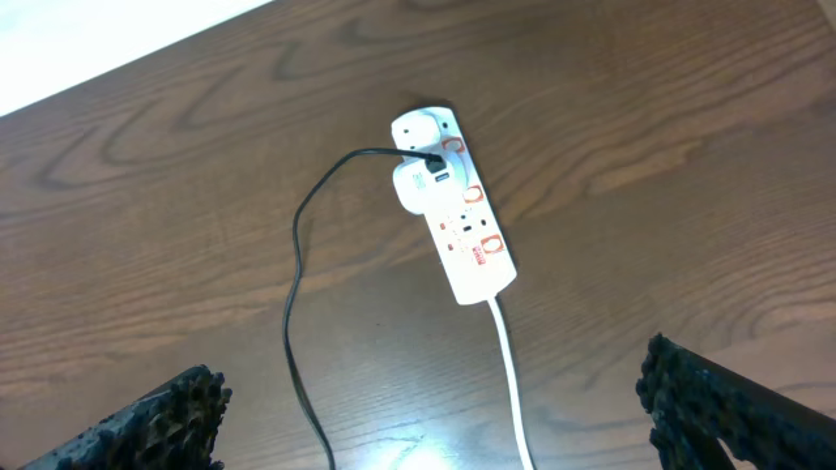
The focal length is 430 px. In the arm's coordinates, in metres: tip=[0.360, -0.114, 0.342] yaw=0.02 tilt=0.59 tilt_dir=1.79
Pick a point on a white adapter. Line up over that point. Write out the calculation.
White adapter: at (442, 193)
Going straight down, the gripper lands at: (459, 316)
Gap right in the picture: about -0.013 m
Gap up in the picture: about 0.116 m
Picture right, in the arm's axes = (cos(yaw), sin(yaw)) = (cos(0.02), sin(0.02)) = (1.000, 0.020)
Picture up, in the arm's axes = (-sin(yaw), cos(yaw)) = (-0.020, 1.000)
Move = gap right * picture right + gap up * picture up = -0.013 * (1.000, 0.020) + 0.116 * (-0.020, 1.000) = (-0.015, 0.116) m
New position = tip + move = (0.360, -0.114) + (-0.015, 0.116) = (0.345, 0.002) m
Distance to move = sqrt((-0.015)^2 + 0.116^2) = 0.117 m
Lined up before the move (within 0.02 m)? 0.117 >= 0.02, so no
